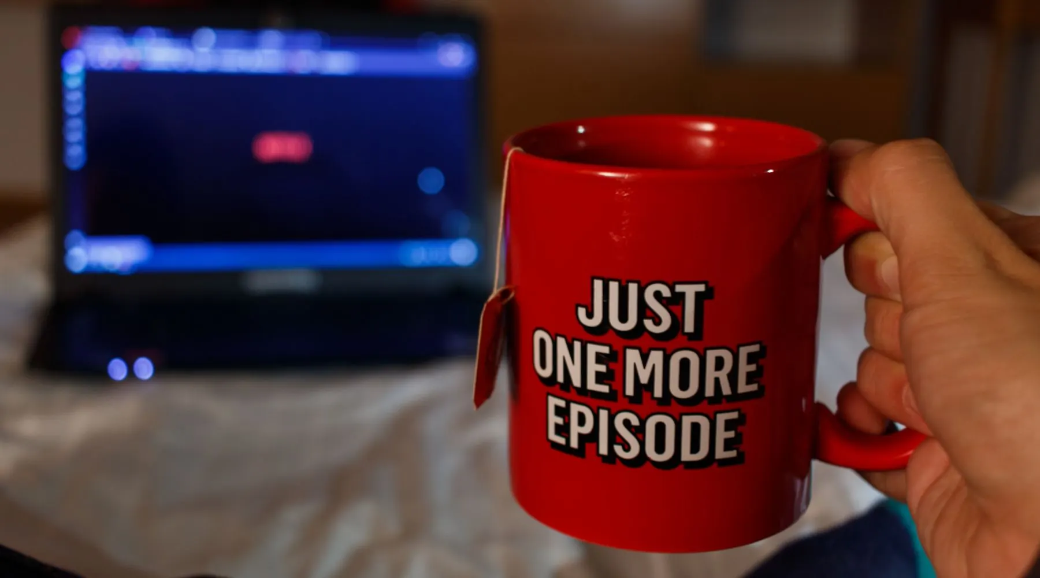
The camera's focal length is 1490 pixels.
Please report the distance between the lens and the red ceramic mug.
A: 17.4 centimeters B: 35.7 centimeters C: 73.3 centimeters D: 8.5 centimeters
B: 35.7 centimeters
Compute the norm of the vector from the mug rim near (665, 121) to the spot at (740, 265).
A: 7.0 centimeters B: 4.9 centimeters
A: 7.0 centimeters
What depth does the camera see the mug rim at?
A: 28.2 centimeters B: 88.3 centimeters C: 41.3 centimeters D: 60.4 centimeters
C: 41.3 centimeters
how far away is the tea bag string from the camera in this shot
A: 21.2 centimeters B: 38.8 centimeters C: 71.0 centimeters
B: 38.8 centimeters
In three-dimensional space, how far apart are the tea bag string near (502, 217) and the red ceramic mug near (670, 329)?
A: 5.8 centimeters B: 1.6 centimeters C: 10.8 centimeters D: 3.1 centimeters
A: 5.8 centimeters
Determine whether the spot at (683, 196) is located at a distance greater than 20 centimeters from the camera.
A: No B: Yes
B: Yes
Could you check if the spot at (587, 331) is closer to the camera than 20 centimeters?
A: Yes B: No
B: No
Range to the spot at (740, 265)?
A: 51.7 centimeters B: 35.8 centimeters C: 17.1 centimeters D: 24.7 centimeters
B: 35.8 centimeters
